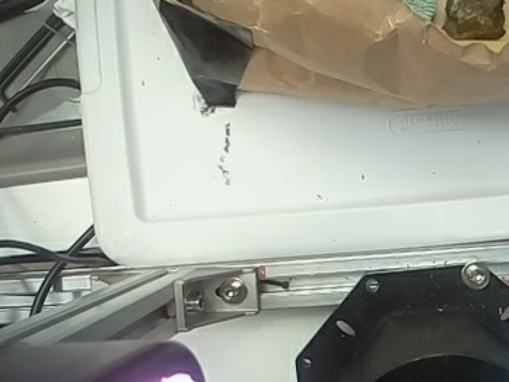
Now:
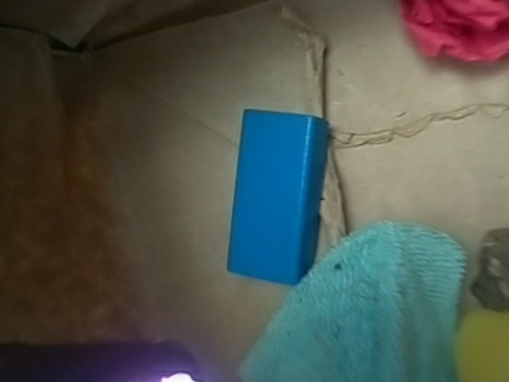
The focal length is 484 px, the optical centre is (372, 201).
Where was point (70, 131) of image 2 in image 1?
out of view
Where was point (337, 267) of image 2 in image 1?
out of view
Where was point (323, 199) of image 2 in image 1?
out of view
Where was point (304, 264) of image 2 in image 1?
out of view
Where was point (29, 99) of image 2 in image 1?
out of view
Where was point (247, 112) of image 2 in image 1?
out of view
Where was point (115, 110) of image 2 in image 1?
out of view
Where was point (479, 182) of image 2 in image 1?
out of view
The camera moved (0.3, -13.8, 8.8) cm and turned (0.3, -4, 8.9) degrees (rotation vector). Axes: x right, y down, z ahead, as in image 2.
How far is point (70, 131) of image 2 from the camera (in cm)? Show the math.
In image 1: out of view, so can't triangulate
Depth by eye ~ 18.3 cm
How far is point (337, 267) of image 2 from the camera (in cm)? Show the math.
In image 1: out of view, so can't triangulate
Depth by eye ~ 17.1 cm
